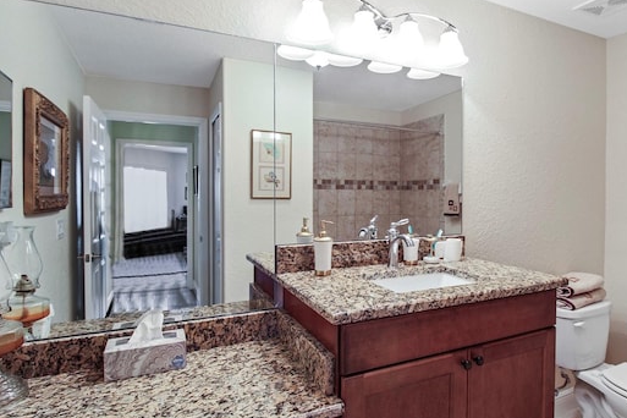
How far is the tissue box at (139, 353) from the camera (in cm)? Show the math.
Opposite edges: (103, 361), (186, 349)
Physical size ≈ 25.0 cm
Size in the image = √((186 − 103)² + (361 − 349)²) = 84 px
Focal length ≈ 380 px
Depth = focal length × physical size / size in the image = 380 × 25.0 / 84 = 113.1 cm
